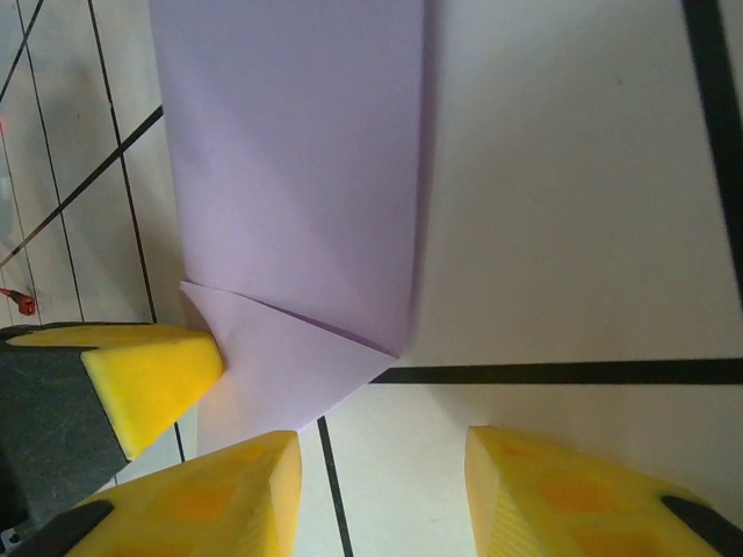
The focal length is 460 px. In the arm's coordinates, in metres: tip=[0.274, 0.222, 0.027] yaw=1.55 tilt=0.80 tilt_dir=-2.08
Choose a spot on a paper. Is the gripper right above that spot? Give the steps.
Paper: pixel (293, 95)
Where the gripper would land: (428, 426)
Gap right in the image ≈ -0.041 m
Gap up in the image ≈ 0.080 m
Image right, in the arm's axes = (cos(yaw), sin(yaw)) = (cos(1.55), sin(1.55)) = (0.021, 1.000)
Image up, in the arm's axes = (-sin(yaw), cos(yaw)) = (-1.000, 0.021)
Move = gap right × image right + gap up × image up = -0.041 × (0.021, 1.000) + 0.080 × (-1.000, 0.021) = (-0.081, -0.039) m
Target = tip + move = (0.274, 0.222) + (-0.081, -0.039) = (0.193, 0.183) m
Length of the move = √((-0.081)² + (-0.039)²) = 0.090 m
Lined up (within 0.02 m)? 0.090 ≥ 0.02, so no
